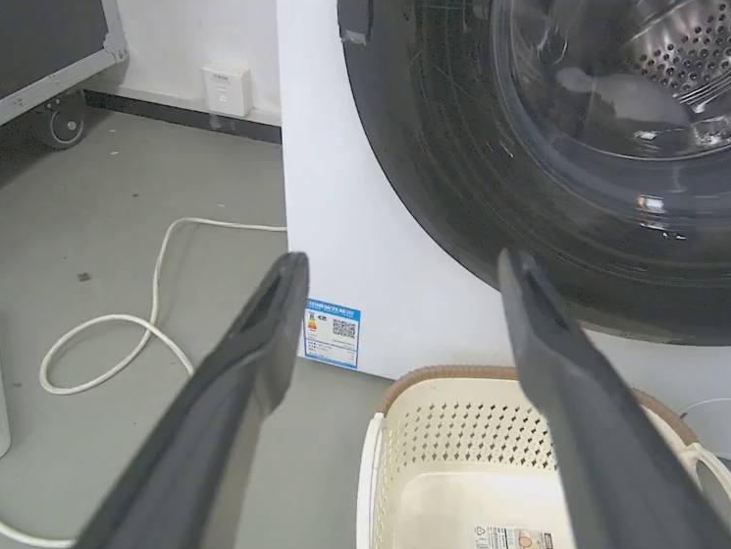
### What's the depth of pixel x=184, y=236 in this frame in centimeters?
84.8 cm.

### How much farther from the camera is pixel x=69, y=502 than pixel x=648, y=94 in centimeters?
18.4 cm.

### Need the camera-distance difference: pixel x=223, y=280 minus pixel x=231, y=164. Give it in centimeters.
-25.2 cm.

